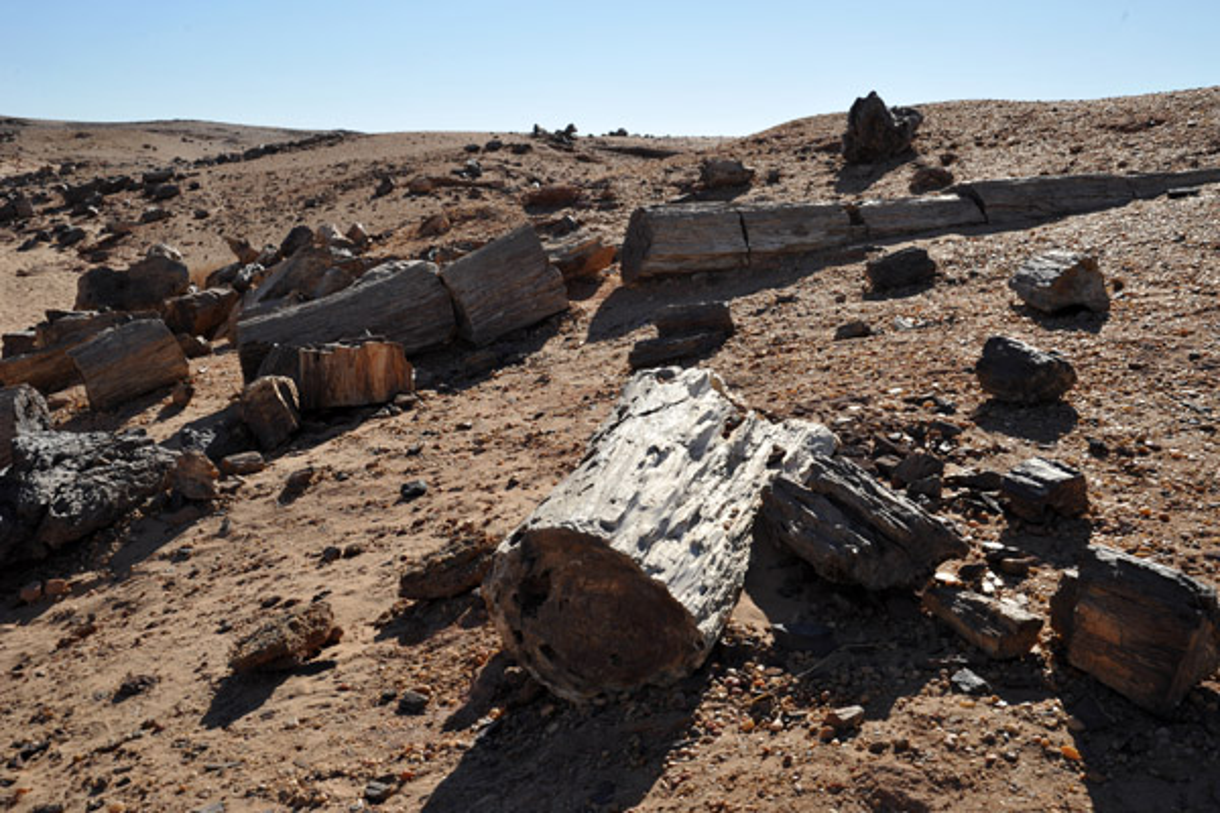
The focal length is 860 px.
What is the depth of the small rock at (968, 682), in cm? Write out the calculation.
Opposite edges: (956, 670), (988, 693)
Actual size: about 15.1 cm
Size in the image = sqrt((988 - 956)^2 + (693 - 670)^2) = 39 px
Distance from the camera = focal length * actual size / size in the image = 860 * 15.1 / 39 = 333.0 cm
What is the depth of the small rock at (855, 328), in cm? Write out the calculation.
Opposite edges: (834, 335), (872, 330)
Actual size: about 31.4 cm
Size in the image = sqrt((872 - 834)^2 + (335 - 330)^2) = 38 px
Distance from the camera = focal length * actual size / size in the image = 860 * 31.4 / 38 = 710.6 cm
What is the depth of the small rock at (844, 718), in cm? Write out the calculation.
Opposite edges: (824, 722), (864, 714)
Actual size: about 15.2 cm
Size in the image = sqrt((864 - 824)^2 + (722 - 714)^2) = 41 px
Distance from the camera = focal length * actual size / size in the image = 860 * 15.2 / 41 = 318.8 cm
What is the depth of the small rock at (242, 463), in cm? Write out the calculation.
Opposite edges: (219, 468), (265, 459)
Actual size: about 37.0 cm
Size in the image = sqrt((265 - 219)^2 + (468 - 459)^2) = 47 px
Distance from the camera = focal length * actual size / size in the image = 860 * 37.0 / 47 = 677.0 cm
